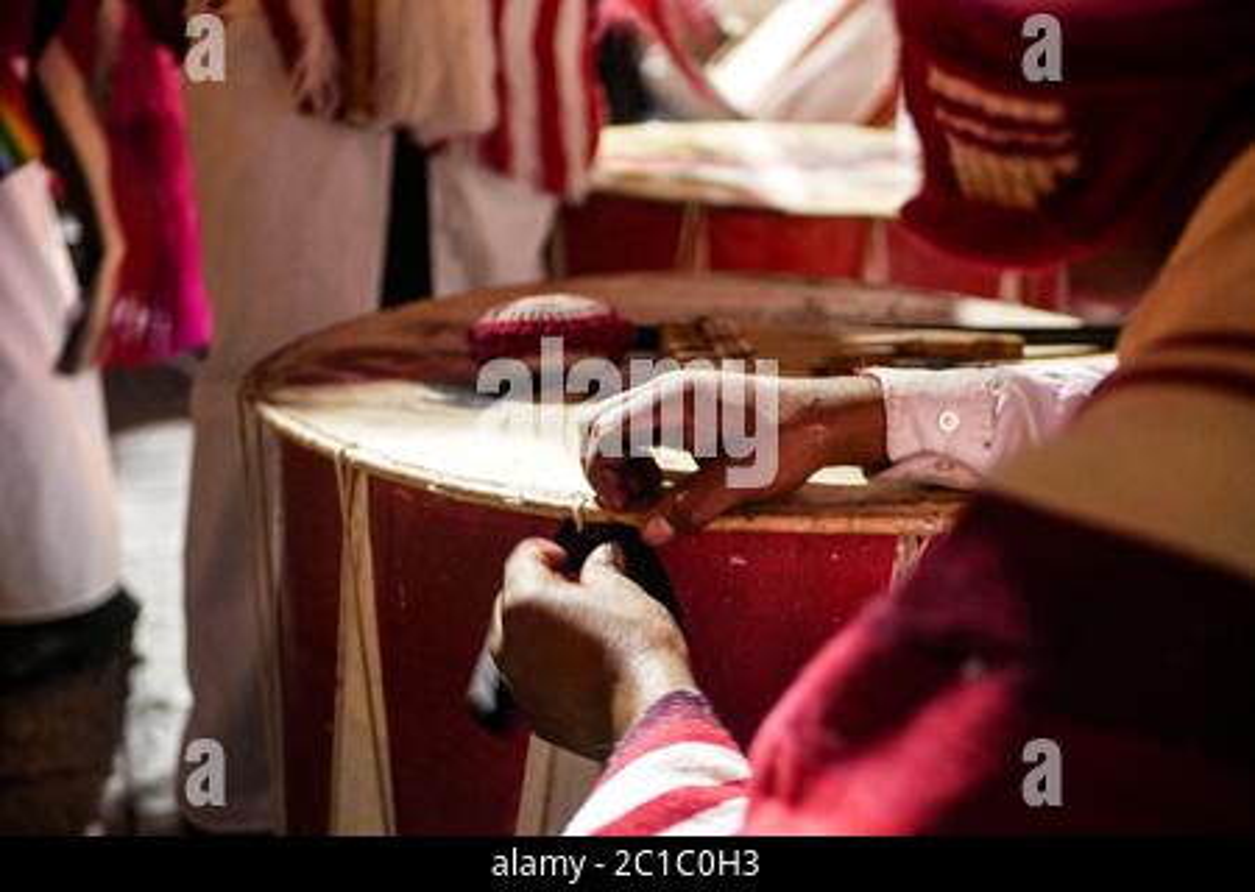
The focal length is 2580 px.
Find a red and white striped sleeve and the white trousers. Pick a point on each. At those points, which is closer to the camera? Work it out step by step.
Red and white striped sleeve: pixel (670, 779), depth ≈ 131.0 cm
White trousers: pixel (283, 296), depth ≈ 228.2 cm
Compare the depths: 131.0 < 228.2
Closer: red and white striped sleeve
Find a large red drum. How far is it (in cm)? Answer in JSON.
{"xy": [486, 489], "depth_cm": 168.6}
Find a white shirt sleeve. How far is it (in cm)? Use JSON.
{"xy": [980, 413], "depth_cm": 168.5}
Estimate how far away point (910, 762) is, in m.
1.093
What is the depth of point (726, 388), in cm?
160.8
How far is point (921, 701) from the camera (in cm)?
108.6
